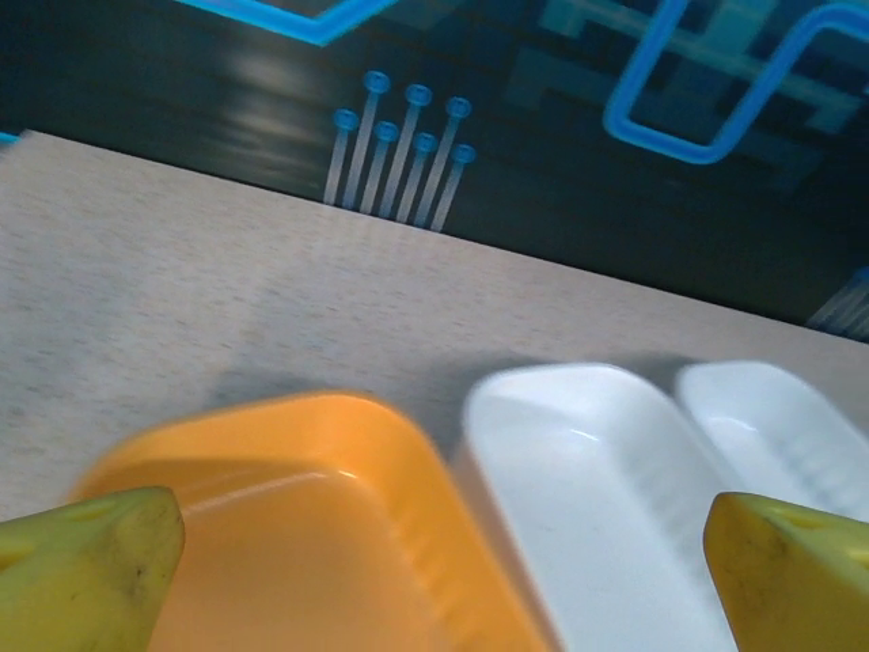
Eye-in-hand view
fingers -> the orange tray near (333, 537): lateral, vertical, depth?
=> Left 5.8 cm; down 15.7 cm; forward 13.2 cm
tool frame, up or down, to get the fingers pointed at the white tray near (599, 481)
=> Down
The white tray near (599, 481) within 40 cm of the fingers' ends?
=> Yep
